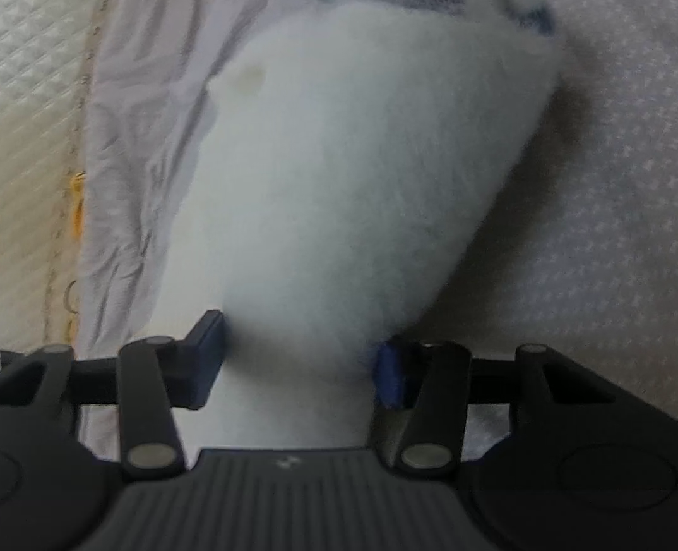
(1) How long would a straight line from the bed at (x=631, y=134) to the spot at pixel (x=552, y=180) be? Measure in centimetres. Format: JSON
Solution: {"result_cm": 3.5}
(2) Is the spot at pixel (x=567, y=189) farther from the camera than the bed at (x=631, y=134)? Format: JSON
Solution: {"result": true}
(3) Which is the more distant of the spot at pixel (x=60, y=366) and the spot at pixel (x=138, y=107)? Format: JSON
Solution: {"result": "spot at pixel (x=138, y=107)"}
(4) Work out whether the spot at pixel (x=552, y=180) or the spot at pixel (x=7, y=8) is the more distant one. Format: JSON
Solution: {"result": "spot at pixel (x=7, y=8)"}
